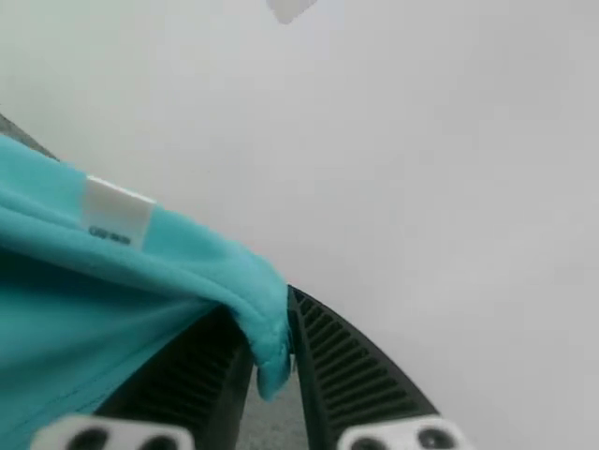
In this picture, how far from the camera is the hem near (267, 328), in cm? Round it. Approximately 12cm.
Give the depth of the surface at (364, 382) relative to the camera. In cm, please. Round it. Approximately 9cm.
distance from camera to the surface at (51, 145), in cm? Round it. Approximately 54cm.
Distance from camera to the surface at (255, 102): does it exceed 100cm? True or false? False.
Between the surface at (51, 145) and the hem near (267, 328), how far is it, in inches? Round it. Approximately 21in.
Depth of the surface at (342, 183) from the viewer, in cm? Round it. Approximately 51cm.
